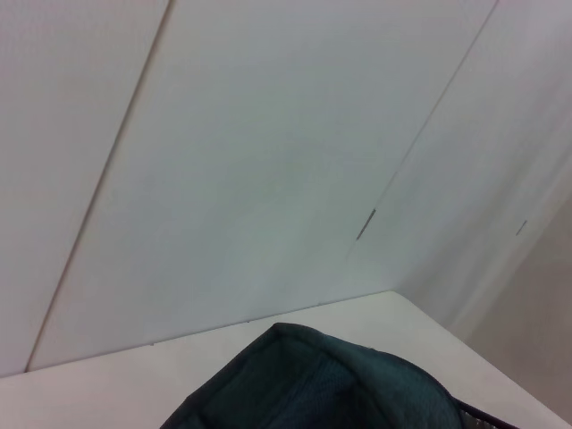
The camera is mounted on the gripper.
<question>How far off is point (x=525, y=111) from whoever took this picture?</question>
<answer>about 82.8 centimeters</answer>
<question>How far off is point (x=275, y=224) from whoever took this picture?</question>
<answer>about 51.3 centimeters</answer>
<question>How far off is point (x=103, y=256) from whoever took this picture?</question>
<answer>about 37.6 centimeters</answer>
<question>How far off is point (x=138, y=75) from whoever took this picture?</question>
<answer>about 31.4 centimeters</answer>
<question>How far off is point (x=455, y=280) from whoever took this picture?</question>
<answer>about 114.9 centimeters</answer>
